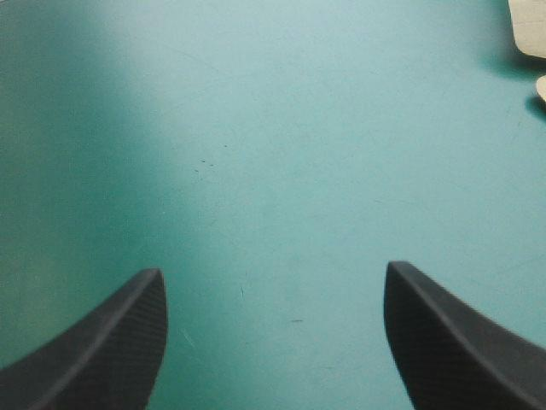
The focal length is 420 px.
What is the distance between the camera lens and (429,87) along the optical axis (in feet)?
1.505

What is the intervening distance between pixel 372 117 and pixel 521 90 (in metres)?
0.160

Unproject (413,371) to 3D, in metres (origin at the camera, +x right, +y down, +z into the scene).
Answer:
(0.034, 0.044, 0.100)

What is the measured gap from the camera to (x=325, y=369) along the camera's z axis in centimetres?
30.4

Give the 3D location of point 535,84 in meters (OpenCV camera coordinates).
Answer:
(0.280, -0.105, 0.450)

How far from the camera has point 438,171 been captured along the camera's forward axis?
1.298ft

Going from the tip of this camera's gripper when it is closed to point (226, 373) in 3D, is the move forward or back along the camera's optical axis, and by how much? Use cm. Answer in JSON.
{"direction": "forward", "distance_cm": 18.7}

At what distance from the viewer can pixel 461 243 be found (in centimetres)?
35.3

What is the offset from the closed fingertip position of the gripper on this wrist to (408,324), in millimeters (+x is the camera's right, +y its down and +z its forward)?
(31, 2, -19)

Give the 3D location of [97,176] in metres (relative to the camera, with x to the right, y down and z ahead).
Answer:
(-0.169, -0.007, 0.417)

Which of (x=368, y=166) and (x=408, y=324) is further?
(x=368, y=166)

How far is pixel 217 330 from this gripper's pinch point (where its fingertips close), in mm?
224

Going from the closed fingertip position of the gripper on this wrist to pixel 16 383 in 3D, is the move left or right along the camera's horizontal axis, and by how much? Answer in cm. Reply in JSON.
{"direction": "left", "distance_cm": 4.1}

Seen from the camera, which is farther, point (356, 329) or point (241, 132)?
point (241, 132)

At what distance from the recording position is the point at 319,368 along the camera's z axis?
305mm

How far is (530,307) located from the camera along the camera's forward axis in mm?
320

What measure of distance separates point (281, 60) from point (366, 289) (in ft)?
0.950

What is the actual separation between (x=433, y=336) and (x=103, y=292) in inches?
12.43

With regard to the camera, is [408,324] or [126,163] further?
[126,163]

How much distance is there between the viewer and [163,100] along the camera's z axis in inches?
18.62

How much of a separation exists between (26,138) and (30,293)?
18.1cm

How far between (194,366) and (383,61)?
1.227ft

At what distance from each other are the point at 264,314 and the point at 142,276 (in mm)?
235

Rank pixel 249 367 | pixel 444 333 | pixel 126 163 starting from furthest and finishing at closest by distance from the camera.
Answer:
pixel 126 163
pixel 249 367
pixel 444 333

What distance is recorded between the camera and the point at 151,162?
0.423 m

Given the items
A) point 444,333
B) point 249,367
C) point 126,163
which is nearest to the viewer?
point 444,333

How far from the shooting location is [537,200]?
1.217 ft
